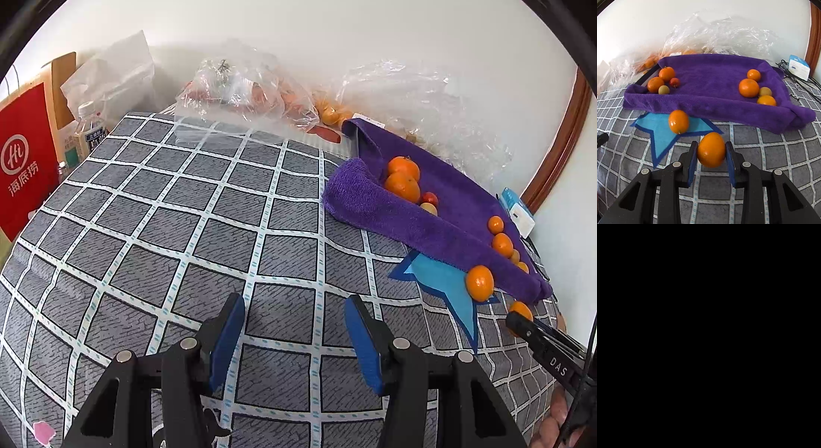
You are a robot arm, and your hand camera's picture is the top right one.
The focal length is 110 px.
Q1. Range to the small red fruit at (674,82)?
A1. 21.7 cm

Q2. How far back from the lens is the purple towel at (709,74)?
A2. 25.8 cm

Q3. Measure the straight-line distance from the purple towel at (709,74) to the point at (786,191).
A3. 26.7 cm

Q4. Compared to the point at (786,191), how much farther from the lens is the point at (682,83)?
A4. 19.6 cm

